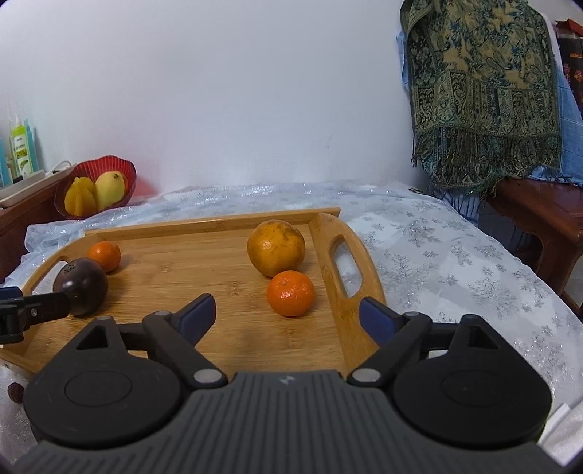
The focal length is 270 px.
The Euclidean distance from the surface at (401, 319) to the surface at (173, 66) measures 69.6 centimeters.
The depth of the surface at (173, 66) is 52.8 centimeters.
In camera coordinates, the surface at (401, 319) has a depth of 9.7 centimeters.
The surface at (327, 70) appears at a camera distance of 55.9 centimeters.
